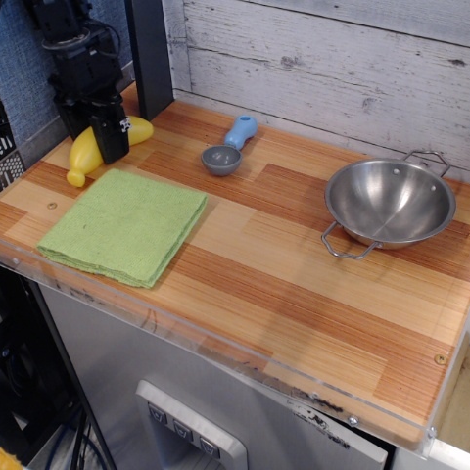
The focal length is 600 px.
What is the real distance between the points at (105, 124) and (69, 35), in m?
0.075
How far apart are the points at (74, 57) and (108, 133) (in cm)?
6.6
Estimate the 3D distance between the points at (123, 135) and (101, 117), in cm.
3.6
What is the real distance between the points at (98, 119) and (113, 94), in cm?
2.5
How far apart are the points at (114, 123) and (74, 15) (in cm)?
9.0
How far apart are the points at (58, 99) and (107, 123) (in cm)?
7.9
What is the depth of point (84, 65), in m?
0.493
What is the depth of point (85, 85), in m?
0.499
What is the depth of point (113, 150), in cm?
52.8
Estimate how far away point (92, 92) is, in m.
0.502
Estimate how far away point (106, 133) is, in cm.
50.6
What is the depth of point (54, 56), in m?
0.492
